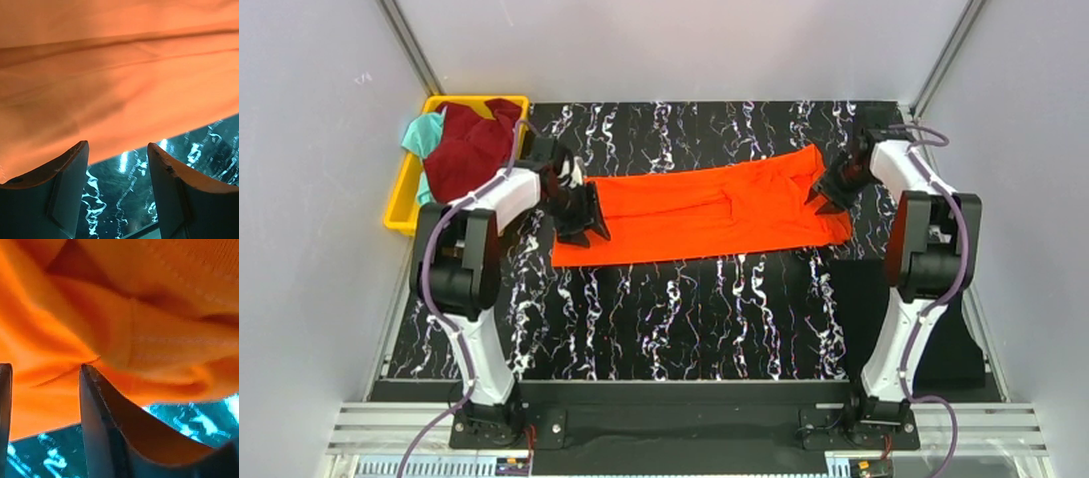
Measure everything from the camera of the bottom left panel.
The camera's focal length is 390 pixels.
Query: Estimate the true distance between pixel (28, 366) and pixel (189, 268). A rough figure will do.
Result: Around 82mm.
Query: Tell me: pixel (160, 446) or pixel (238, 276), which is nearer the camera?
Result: Pixel (160, 446).
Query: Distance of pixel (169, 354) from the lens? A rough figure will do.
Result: Around 155mm.
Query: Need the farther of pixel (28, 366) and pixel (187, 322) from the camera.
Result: Pixel (28, 366).
